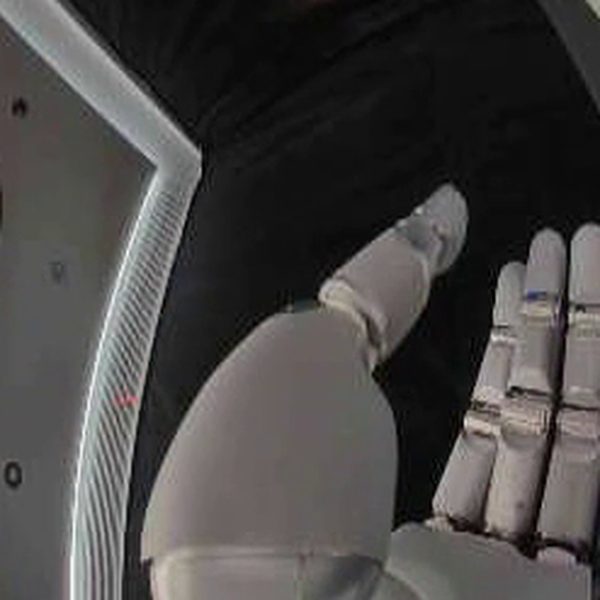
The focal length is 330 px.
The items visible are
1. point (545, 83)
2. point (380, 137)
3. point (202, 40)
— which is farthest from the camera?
point (202, 40)

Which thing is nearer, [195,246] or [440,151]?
[440,151]

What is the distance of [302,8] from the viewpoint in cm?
118.9

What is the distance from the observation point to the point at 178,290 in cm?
148.8

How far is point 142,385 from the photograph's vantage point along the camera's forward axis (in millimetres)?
1420

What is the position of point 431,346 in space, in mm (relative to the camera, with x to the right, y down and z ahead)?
(262, 73, 627)

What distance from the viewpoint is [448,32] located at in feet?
3.071

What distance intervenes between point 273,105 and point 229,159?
29.1cm

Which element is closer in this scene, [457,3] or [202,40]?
[457,3]

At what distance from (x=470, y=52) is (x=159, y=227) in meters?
1.471

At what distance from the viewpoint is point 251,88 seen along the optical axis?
1.536 metres

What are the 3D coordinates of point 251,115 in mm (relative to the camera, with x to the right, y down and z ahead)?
(-282, -748, 1654)

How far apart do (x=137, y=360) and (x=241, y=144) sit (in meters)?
0.912

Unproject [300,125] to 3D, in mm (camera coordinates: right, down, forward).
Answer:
(-24, -553, 1281)

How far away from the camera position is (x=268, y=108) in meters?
1.546

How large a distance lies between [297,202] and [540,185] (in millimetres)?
739

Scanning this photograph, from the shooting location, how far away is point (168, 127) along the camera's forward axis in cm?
176.1

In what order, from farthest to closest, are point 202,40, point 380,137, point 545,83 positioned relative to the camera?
point 202,40, point 380,137, point 545,83

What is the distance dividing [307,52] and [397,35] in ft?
1.316

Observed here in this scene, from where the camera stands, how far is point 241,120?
5.551ft

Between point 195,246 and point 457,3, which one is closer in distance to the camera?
point 457,3

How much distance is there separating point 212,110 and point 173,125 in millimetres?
262

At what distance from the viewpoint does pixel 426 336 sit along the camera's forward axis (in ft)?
2.103
